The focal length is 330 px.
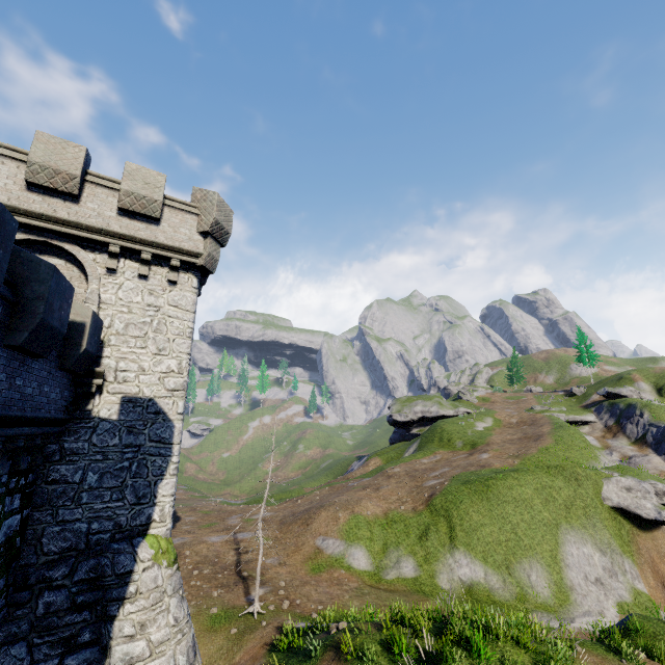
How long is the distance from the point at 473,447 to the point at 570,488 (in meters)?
13.9

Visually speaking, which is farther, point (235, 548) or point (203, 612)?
point (235, 548)

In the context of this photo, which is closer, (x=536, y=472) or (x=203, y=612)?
(x=203, y=612)

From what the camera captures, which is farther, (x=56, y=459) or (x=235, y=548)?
(x=235, y=548)

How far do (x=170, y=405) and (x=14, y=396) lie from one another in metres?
5.24

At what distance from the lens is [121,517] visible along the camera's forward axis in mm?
10523

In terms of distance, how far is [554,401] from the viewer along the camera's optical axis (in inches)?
2148

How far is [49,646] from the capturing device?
8758 millimetres

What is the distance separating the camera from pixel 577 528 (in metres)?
21.3

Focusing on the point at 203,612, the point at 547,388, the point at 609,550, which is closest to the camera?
the point at 203,612

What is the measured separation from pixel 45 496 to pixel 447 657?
12515 millimetres

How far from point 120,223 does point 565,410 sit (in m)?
53.2

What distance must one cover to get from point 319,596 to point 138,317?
16.8m

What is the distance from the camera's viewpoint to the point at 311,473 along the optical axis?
74500 millimetres

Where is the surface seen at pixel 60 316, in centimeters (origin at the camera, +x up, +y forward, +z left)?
(37, 754, 616)

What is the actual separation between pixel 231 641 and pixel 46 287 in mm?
15481

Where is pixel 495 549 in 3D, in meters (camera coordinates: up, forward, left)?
(-13.57, 20.83, -10.19)

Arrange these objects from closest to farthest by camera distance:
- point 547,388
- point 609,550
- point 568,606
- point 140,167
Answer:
1. point 140,167
2. point 568,606
3. point 609,550
4. point 547,388

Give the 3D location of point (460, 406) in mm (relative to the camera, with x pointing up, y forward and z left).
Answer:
(-11912, 53312, -20575)

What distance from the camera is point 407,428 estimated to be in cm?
5453

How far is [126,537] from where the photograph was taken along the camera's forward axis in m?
10.4

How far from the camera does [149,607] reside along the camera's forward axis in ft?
31.5

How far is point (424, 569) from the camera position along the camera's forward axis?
20.7 m
